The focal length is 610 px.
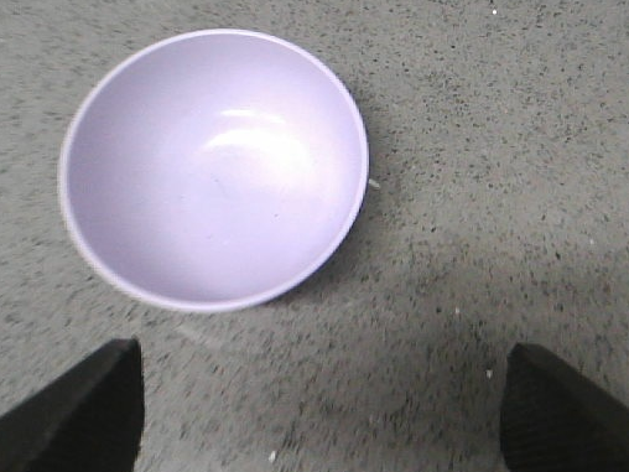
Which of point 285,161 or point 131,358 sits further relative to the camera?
point 285,161

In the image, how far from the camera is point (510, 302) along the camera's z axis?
30.1cm

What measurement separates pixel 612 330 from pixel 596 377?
2.5 centimetres

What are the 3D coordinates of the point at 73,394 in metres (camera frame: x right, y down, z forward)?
(-0.036, 0.024, 0.093)

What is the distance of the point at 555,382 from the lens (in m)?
0.099

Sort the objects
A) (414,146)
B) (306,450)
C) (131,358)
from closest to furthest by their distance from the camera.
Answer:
(131,358) → (306,450) → (414,146)

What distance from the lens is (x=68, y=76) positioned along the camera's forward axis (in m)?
0.357

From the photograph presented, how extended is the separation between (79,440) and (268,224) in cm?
22.4

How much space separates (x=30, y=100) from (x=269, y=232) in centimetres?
16.2

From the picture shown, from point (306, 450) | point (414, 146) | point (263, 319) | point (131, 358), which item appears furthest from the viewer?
point (414, 146)

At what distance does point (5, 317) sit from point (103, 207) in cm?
8.3

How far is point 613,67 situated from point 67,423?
0.349m

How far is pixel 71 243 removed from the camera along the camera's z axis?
1.057 ft

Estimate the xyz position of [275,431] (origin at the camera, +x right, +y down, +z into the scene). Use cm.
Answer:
(-1.8, 9.1, 28.6)

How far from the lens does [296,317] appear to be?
30.3 centimetres

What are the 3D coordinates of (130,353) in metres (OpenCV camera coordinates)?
(-0.032, 0.021, 0.108)

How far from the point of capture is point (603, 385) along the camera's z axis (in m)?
0.286

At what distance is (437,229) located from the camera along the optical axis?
1.036 ft

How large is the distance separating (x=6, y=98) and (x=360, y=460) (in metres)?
0.276

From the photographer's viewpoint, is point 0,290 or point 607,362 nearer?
point 607,362

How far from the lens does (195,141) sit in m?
0.320

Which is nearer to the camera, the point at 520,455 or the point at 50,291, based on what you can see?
the point at 520,455

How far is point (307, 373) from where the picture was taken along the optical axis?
11.58 inches
